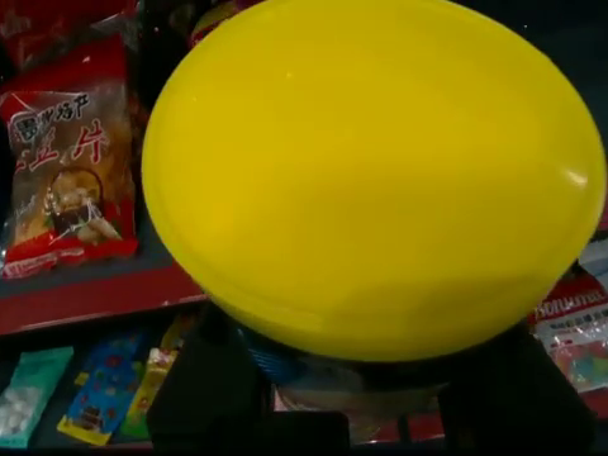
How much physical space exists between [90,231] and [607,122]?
1.670ft

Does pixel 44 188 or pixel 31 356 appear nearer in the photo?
pixel 44 188

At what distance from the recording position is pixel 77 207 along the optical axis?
1.413ft

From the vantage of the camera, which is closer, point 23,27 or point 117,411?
point 23,27

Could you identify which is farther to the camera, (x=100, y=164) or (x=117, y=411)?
(x=117, y=411)

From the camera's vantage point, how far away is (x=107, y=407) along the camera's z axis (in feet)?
2.637

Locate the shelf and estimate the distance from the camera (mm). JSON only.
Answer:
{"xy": [60, 304], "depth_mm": 425}

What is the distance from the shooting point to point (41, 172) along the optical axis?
0.460 m

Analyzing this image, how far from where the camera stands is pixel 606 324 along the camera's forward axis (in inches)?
23.22

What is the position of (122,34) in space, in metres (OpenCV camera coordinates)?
(-0.228, -0.243, 0.520)

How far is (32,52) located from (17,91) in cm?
7.7

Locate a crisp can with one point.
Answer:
(371, 177)

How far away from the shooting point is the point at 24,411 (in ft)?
2.586

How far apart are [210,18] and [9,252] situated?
13.76 inches

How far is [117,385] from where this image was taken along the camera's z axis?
32.53 inches

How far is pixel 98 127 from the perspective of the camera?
0.459m

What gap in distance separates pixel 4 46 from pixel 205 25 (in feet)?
1.026

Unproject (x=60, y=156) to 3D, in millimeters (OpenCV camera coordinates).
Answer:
(-269, -79, 457)

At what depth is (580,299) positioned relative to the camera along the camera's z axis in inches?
24.33
